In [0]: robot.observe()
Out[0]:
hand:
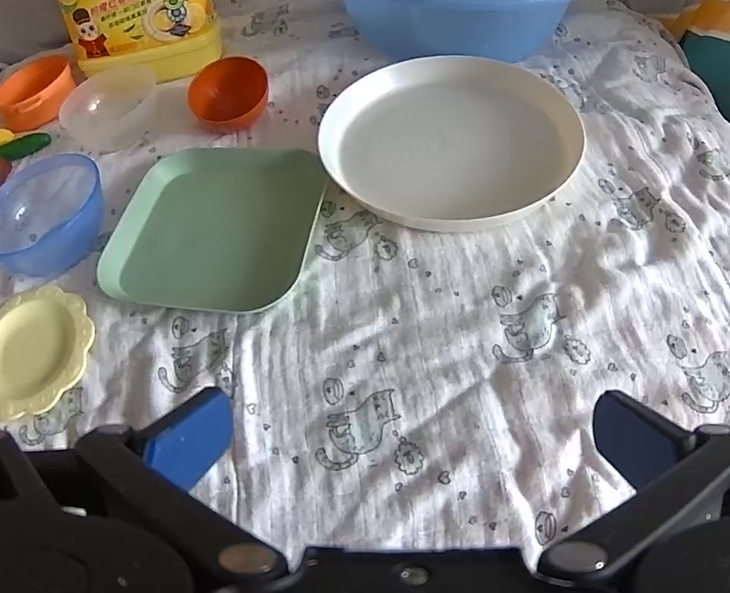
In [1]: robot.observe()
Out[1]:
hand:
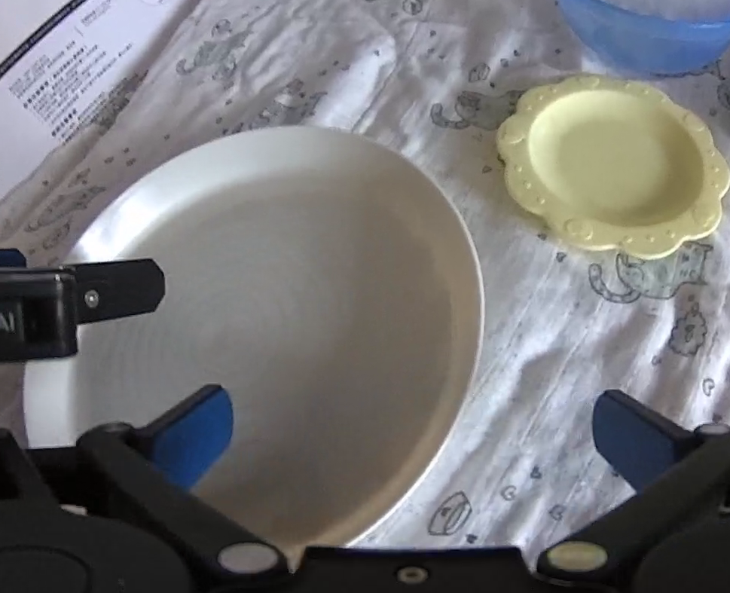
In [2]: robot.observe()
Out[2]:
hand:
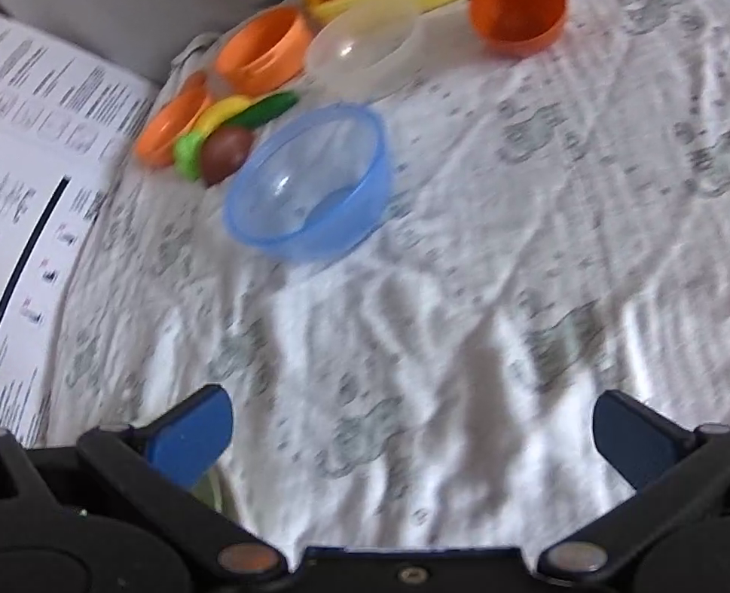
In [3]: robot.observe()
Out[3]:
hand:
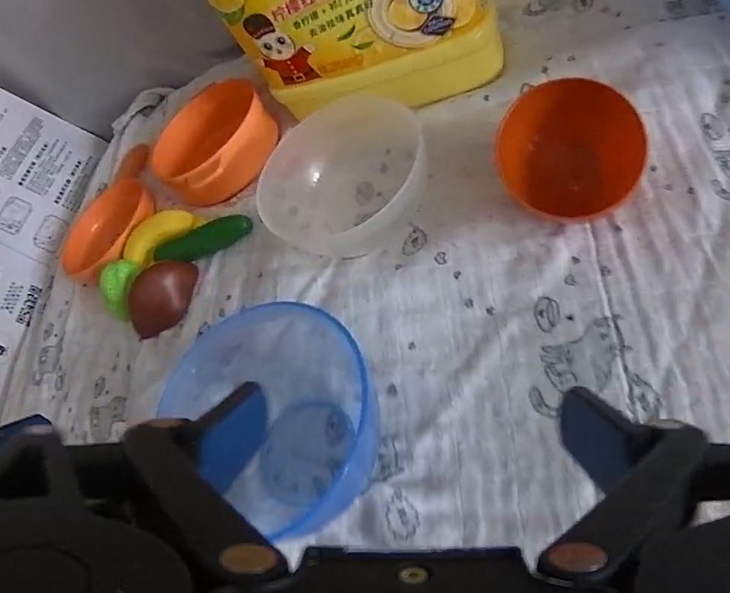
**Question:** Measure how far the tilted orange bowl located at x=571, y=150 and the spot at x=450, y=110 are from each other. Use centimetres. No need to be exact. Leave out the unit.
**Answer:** 9

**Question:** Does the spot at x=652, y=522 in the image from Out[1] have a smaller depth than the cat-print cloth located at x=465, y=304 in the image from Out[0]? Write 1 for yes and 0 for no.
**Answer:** 1

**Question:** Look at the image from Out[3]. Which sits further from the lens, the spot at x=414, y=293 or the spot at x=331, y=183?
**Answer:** spot at x=331, y=183

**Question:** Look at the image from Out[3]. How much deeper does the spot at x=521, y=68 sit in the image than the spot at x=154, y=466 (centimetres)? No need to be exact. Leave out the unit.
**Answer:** 22

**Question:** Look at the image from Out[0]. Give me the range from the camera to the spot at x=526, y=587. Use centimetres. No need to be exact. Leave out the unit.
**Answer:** 5

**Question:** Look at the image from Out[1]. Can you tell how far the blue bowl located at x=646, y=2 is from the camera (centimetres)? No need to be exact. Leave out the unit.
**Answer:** 26

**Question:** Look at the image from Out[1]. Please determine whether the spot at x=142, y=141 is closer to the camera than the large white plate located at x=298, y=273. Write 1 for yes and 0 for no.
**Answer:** 0

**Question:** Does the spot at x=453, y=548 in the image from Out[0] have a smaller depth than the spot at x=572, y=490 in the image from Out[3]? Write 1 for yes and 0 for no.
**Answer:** 0

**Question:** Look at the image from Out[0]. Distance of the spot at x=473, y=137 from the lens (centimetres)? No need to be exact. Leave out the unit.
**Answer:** 40

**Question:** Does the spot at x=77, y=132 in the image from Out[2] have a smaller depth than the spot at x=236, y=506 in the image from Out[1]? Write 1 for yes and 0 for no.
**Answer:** 0

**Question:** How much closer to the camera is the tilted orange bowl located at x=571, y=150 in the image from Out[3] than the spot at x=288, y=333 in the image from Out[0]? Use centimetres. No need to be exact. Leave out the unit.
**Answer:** 8

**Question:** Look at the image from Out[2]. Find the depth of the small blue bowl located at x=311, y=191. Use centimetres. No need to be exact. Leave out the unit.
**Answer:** 37

